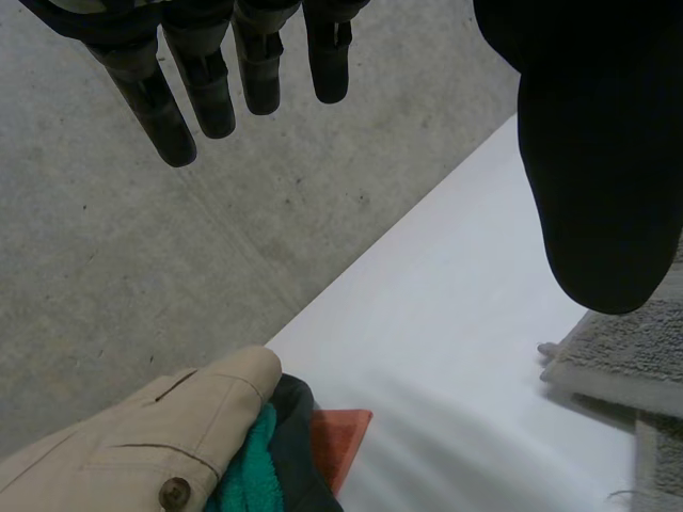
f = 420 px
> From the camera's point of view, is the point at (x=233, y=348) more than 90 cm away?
nope
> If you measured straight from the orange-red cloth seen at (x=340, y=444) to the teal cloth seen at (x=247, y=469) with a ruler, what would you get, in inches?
approximately 3.8 in
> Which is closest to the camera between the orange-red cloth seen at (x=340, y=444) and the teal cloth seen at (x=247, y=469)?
the teal cloth
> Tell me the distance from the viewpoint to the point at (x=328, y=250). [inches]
approximately 28.1 in
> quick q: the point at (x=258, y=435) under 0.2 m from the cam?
nope
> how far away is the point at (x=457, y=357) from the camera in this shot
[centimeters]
approximately 33.7 cm
